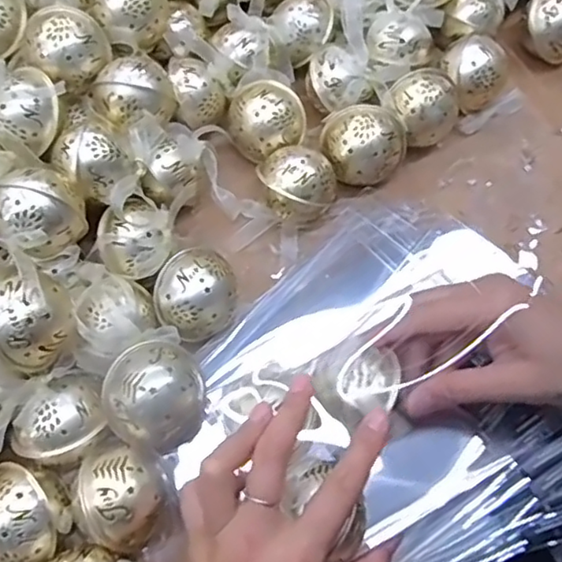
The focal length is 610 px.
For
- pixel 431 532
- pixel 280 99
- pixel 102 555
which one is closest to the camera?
pixel 102 555

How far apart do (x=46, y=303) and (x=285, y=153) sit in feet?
0.628

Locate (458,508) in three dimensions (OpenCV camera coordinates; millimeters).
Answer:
(108, 139, 394)

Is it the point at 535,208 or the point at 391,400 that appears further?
the point at 535,208

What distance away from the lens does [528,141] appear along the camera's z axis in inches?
19.65

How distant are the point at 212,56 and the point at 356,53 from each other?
0.352 feet

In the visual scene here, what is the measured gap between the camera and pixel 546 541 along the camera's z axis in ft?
1.274

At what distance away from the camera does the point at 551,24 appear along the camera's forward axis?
19.38 inches

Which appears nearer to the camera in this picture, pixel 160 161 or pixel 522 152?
pixel 160 161

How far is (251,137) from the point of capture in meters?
0.444

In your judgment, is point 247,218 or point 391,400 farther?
point 247,218

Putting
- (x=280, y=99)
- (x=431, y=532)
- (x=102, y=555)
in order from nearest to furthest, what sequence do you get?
1. (x=102, y=555)
2. (x=431, y=532)
3. (x=280, y=99)

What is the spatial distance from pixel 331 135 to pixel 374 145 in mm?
33

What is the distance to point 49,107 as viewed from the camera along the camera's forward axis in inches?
14.93

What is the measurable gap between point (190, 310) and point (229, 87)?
0.597 feet

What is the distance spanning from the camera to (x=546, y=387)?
0.351 m

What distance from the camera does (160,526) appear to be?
1.226 ft

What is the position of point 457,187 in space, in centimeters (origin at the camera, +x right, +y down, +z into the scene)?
(13.5, -7.2, 48.0)

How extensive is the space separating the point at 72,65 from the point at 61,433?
239 millimetres

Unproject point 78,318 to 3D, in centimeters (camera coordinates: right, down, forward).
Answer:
(-12.1, 2.3, 36.0)

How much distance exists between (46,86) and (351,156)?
0.699ft

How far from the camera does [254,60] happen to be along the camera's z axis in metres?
0.456

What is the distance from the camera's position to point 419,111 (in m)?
0.449
